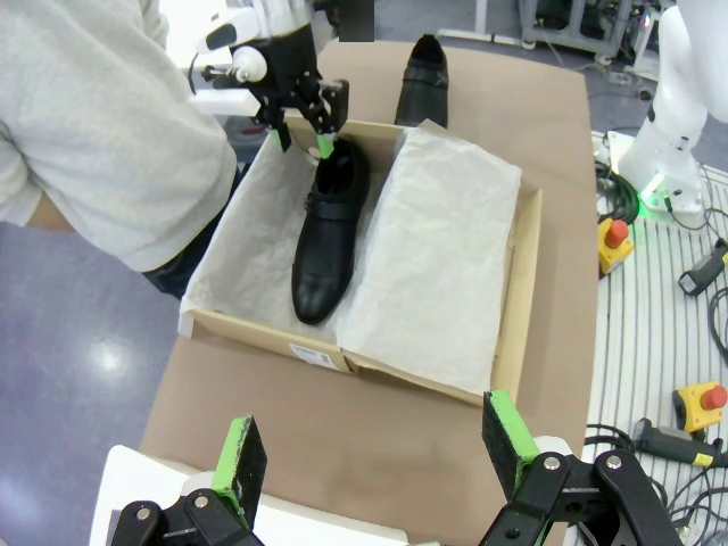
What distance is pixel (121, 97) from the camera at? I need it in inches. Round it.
The depth is 19 in.
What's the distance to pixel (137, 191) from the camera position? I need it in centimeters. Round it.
Its depth is about 60 cm.
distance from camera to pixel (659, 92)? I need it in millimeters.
538 mm or so.
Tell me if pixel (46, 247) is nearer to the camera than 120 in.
Yep
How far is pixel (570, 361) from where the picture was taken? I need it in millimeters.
527 mm from the camera.
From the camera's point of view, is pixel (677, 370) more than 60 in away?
Nope
